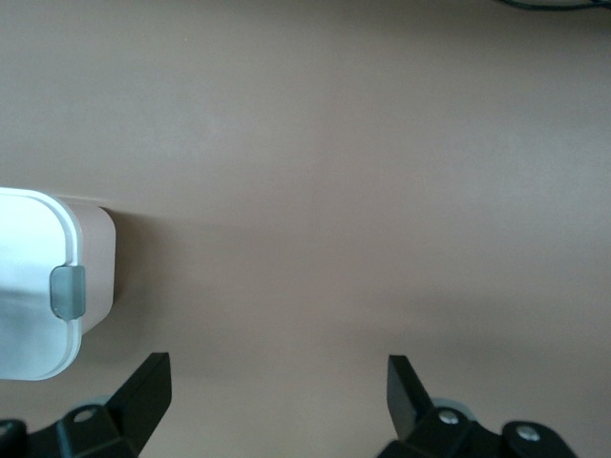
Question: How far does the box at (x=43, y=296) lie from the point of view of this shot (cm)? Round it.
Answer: around 45 centimeters

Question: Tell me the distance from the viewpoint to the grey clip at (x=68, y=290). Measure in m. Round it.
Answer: around 0.44 meters

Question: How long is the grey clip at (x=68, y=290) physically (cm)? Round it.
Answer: around 7 centimeters

